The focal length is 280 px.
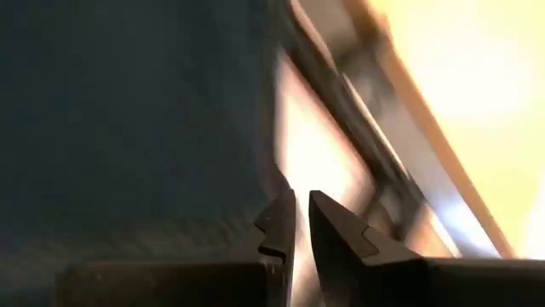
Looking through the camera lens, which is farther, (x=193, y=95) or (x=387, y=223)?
(x=387, y=223)

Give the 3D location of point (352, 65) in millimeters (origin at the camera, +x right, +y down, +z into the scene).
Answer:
(78, -87, 268)

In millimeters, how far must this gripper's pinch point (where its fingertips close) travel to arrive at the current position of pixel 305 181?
137

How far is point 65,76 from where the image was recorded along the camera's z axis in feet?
0.512

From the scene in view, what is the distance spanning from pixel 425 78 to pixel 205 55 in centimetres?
25.1

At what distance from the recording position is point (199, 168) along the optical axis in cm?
19.6

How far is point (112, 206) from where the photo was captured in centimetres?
16.6

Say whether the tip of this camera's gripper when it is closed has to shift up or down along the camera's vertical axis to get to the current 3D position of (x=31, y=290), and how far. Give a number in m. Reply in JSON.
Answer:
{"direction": "down", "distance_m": 0.053}

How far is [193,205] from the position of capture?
19.3 cm

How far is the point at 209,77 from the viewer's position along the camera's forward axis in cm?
20.4

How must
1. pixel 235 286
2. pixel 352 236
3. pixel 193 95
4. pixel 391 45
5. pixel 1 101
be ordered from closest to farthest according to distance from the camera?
pixel 235 286, pixel 352 236, pixel 1 101, pixel 193 95, pixel 391 45

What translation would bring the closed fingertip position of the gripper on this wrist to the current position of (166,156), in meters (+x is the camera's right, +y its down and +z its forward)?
(-0.082, -0.017, 0.075)

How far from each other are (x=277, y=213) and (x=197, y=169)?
127 mm

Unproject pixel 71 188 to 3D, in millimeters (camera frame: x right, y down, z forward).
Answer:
(-114, 19, 155)

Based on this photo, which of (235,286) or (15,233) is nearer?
(235,286)

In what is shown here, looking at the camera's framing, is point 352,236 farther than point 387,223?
No

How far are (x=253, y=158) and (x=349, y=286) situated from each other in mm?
159

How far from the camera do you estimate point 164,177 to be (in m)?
0.183

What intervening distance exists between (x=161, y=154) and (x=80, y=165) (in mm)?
45

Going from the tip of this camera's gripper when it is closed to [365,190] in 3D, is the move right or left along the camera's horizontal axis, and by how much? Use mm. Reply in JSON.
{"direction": "right", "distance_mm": 84}

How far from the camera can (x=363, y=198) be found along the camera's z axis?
0.918ft

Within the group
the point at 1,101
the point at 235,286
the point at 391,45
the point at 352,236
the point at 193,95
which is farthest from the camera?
the point at 391,45

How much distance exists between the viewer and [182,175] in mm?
190

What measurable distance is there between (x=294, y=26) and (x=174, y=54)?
104 millimetres

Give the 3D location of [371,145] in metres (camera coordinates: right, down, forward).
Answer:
(0.103, -0.010, 0.287)

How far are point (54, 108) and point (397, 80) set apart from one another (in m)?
0.300

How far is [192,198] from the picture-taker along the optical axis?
192 millimetres
